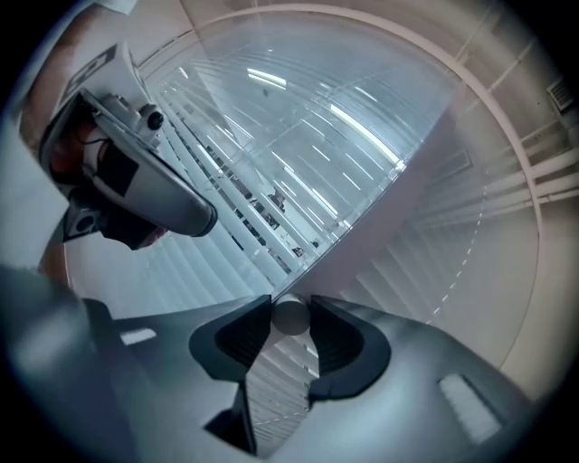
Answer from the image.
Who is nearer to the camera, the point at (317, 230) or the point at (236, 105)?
point at (317, 230)
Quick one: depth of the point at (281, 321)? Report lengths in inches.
4.1
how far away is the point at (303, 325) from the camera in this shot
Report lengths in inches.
4.0
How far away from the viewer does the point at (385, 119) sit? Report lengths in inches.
5.7
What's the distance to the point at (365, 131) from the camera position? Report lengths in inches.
5.8
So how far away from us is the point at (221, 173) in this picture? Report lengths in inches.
6.3
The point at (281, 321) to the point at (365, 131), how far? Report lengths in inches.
9.5
